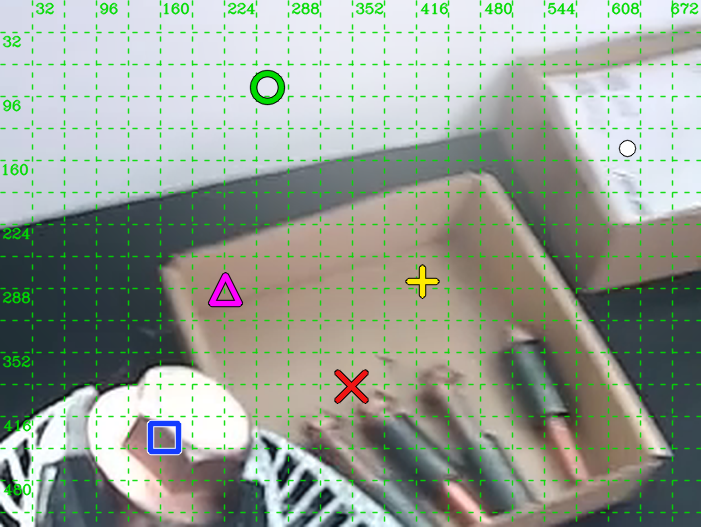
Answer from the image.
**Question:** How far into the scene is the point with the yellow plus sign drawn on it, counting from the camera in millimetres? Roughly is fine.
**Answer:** about 535mm

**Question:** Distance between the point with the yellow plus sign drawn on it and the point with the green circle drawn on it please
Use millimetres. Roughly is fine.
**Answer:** about 134mm

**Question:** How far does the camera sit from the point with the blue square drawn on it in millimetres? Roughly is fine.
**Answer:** about 120mm

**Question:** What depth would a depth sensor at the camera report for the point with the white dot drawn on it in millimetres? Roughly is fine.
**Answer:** about 553mm

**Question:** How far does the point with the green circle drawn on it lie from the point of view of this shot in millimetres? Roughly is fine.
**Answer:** about 546mm

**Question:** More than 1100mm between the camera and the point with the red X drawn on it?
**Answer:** no

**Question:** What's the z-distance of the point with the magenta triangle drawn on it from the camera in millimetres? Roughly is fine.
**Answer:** about 504mm

